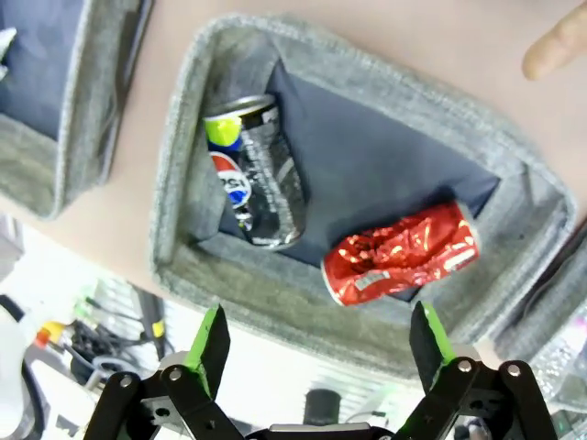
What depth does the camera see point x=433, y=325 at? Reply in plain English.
From where the picture was taken, point x=433, y=325 is about 4.5 in away.
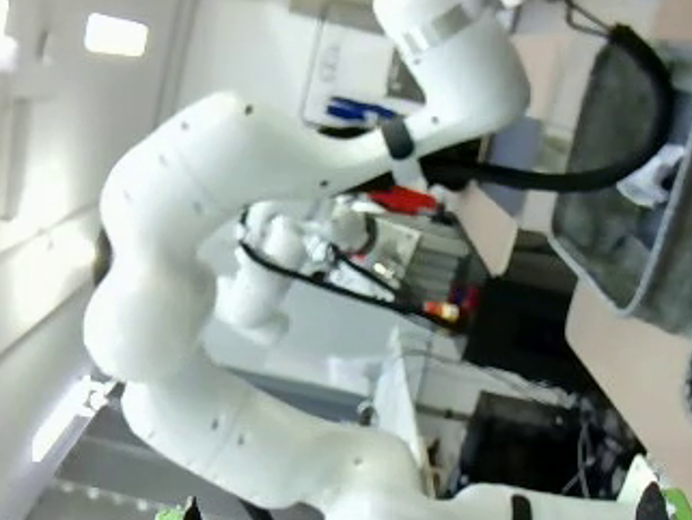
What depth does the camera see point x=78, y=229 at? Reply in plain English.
From where the picture was taken, point x=78, y=229 is about 162.3 in away.
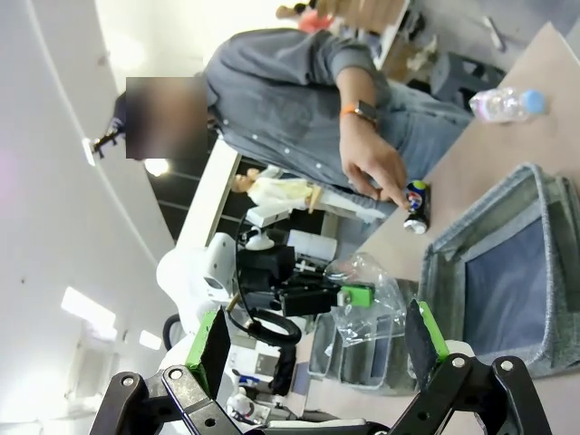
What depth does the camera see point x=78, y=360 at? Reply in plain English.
From where the picture was taken, point x=78, y=360 is about 90.4 in away.
